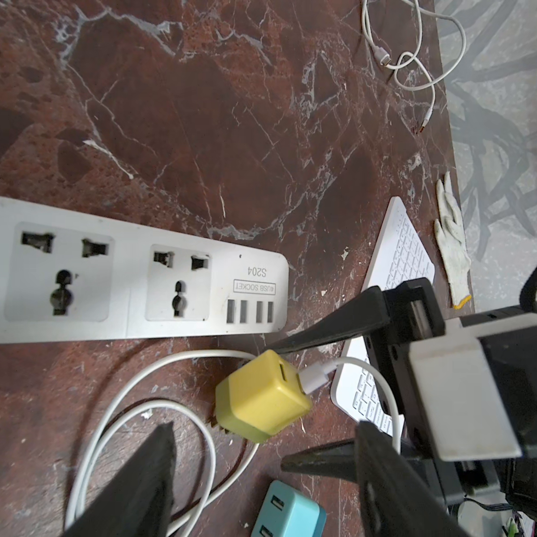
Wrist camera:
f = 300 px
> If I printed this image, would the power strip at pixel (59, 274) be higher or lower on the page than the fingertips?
higher
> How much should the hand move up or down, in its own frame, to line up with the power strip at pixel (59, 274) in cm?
3.2 up
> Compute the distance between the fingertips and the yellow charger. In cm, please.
7.4
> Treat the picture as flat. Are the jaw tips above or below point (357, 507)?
above
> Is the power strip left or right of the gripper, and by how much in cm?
8.1 left
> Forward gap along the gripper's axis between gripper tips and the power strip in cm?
4.3
